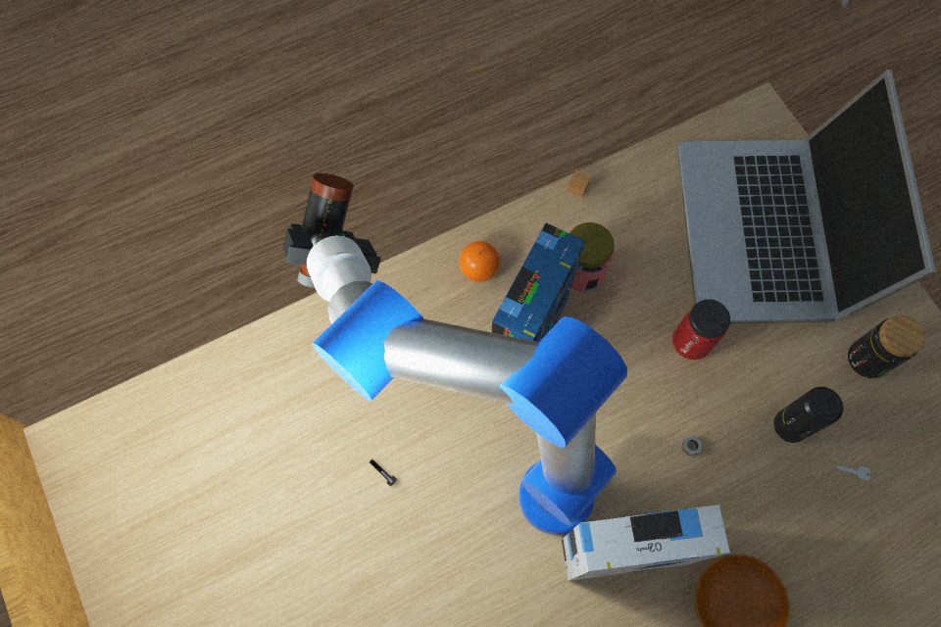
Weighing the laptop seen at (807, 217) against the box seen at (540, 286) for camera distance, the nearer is the box.
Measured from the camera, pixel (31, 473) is 1.24 m away.
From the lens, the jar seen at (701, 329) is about 1.22 m away.
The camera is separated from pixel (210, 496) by 1.25 m.
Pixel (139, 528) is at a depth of 1.24 m.
